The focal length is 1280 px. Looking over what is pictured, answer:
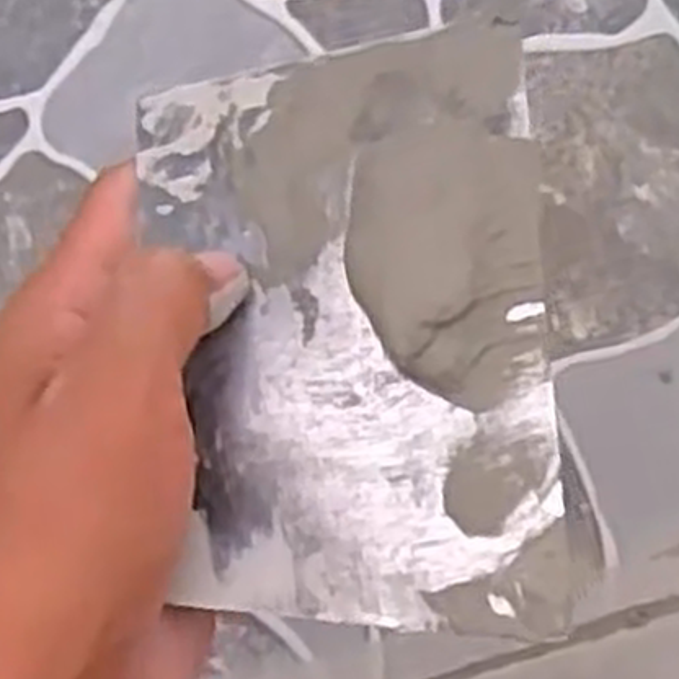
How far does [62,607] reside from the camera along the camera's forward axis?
0.245m

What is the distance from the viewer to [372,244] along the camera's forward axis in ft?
0.943

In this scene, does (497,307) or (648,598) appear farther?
(648,598)

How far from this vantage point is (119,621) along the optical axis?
249mm

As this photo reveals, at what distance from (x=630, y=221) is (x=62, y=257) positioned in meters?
0.238

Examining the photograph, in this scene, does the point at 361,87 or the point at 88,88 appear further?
the point at 88,88

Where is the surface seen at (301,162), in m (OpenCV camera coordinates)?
(-0.009, -0.042, 0.302)

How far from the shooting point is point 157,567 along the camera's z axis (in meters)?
0.254

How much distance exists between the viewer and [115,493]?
24.3 centimetres

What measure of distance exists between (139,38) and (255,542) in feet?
0.828

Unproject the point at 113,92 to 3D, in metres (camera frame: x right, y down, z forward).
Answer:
(-0.084, -0.092, 0.466)

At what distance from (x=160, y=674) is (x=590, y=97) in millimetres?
275

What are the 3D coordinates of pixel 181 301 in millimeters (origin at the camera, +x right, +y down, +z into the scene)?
(-33, -8, 262)

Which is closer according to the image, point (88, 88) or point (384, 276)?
point (384, 276)

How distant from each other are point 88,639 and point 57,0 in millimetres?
296

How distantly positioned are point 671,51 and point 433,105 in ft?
0.628

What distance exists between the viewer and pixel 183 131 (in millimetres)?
308

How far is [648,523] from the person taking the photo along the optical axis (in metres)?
0.467

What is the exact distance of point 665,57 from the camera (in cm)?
45.9

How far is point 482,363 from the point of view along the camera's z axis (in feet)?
0.912

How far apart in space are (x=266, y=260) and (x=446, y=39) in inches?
2.70
